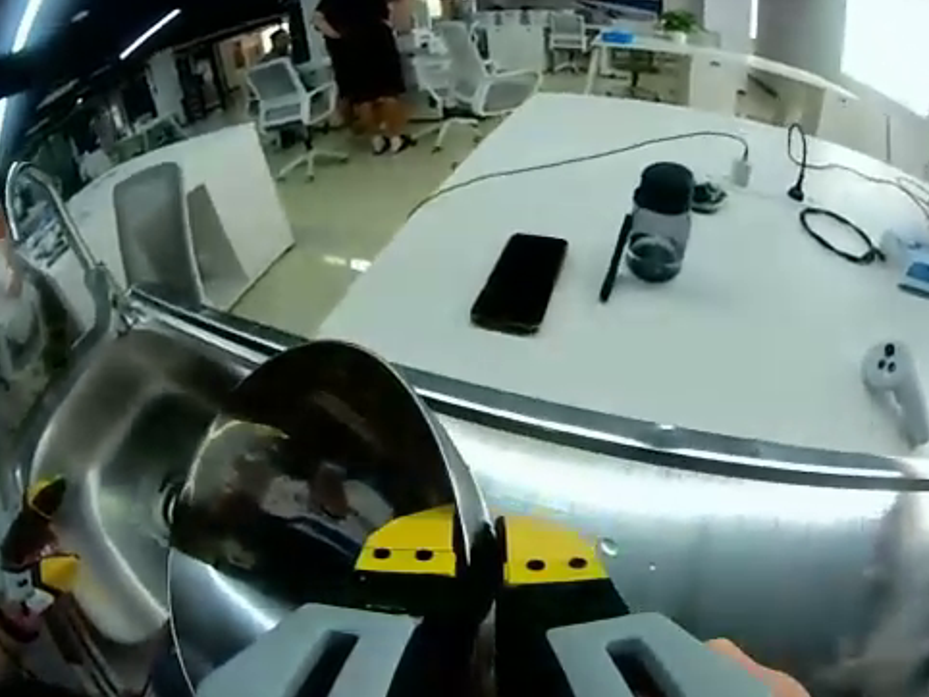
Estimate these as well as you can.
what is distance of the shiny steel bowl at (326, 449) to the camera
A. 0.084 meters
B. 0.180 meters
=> B
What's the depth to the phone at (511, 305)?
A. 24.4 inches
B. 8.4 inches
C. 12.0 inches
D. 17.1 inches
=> D
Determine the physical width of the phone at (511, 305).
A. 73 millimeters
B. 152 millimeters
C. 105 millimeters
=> A
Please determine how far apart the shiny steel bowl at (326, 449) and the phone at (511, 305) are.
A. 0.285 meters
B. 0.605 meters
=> A
